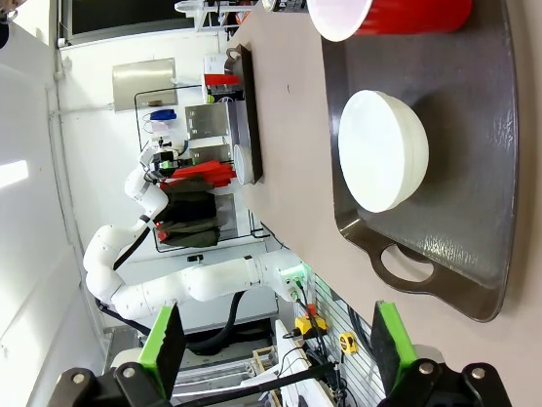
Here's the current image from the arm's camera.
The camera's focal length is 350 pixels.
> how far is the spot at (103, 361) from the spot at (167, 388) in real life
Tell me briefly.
Taking depth into account, the spot at (167, 388) and the spot at (103, 361) are 468.3 centimetres apart.
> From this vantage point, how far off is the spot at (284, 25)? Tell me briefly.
Relative to the camera, the spot at (284, 25) sits at a depth of 62.6 centimetres.
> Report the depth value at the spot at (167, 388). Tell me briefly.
Relative to the camera, the spot at (167, 388) sits at a depth of 10.4 centimetres.
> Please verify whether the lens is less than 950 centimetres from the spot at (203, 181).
Yes.
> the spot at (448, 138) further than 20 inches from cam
No.
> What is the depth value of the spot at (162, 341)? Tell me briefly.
The z-distance from the camera to the spot at (162, 341) is 11.1 centimetres.
